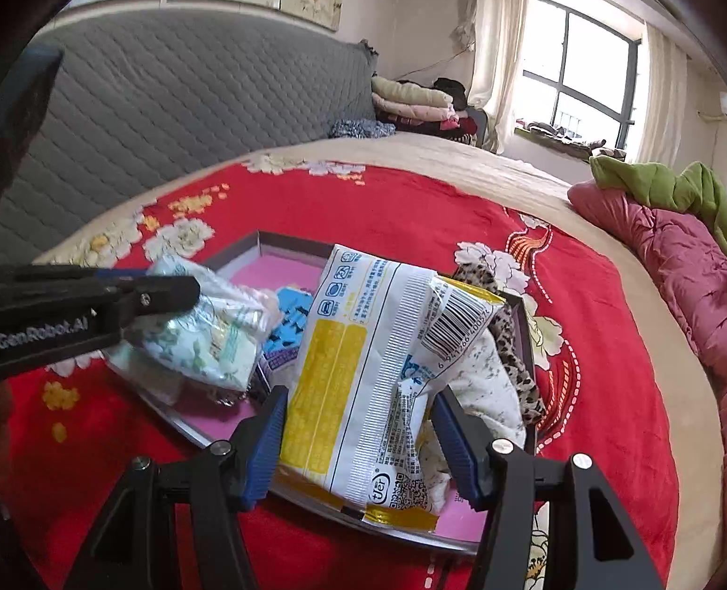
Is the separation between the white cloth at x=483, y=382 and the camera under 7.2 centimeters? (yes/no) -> no
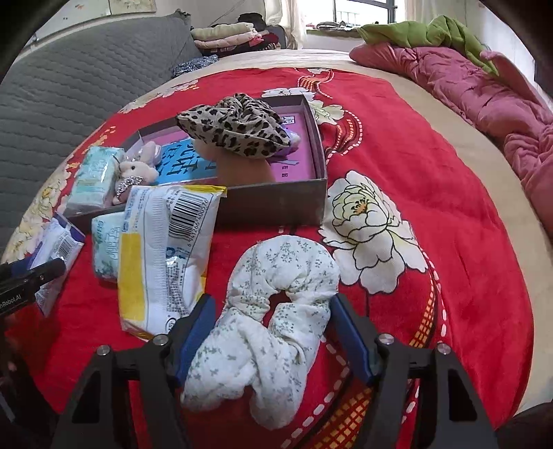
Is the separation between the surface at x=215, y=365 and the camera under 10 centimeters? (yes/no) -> yes
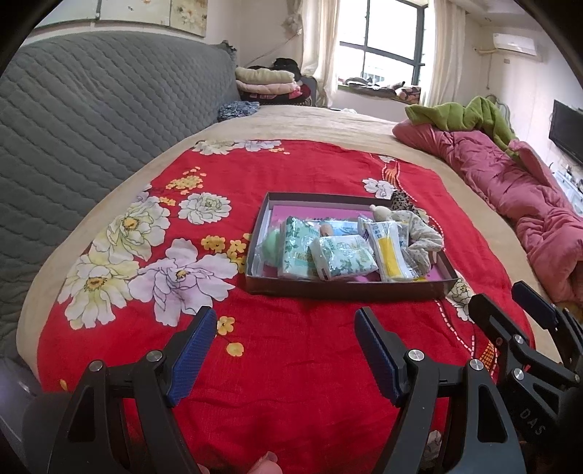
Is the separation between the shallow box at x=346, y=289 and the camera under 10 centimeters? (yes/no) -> no
